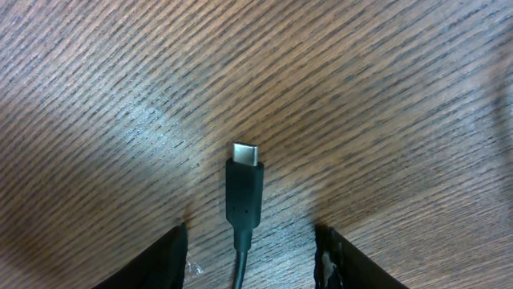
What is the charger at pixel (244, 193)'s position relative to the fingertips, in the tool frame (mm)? Left by 3 millimeters, up by 20 millimeters, forward by 1 millimeter
